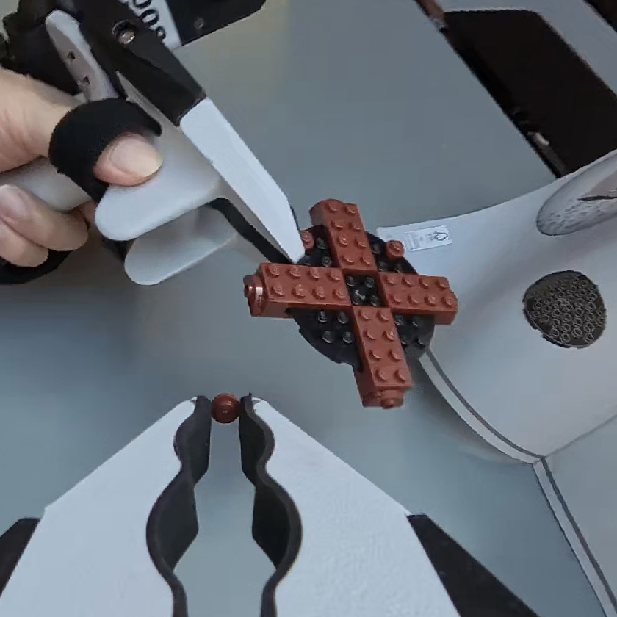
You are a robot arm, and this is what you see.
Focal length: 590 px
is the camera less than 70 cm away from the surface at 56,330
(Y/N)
Y

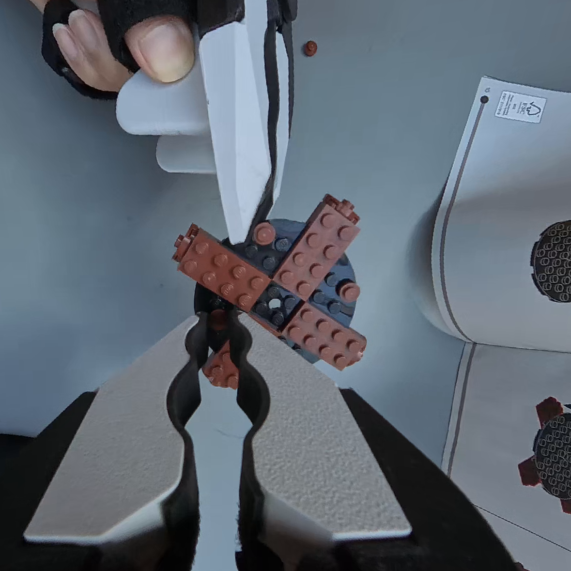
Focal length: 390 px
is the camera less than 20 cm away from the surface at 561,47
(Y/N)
N

